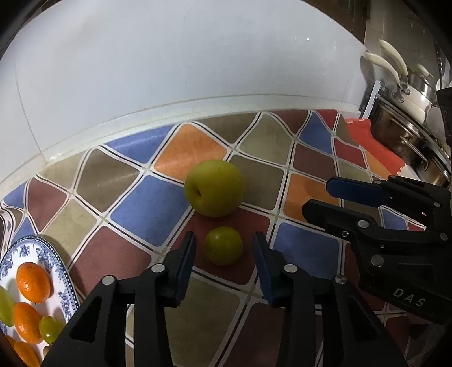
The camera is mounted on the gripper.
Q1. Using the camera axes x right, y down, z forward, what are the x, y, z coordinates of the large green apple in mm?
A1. (-6, 0, 128)

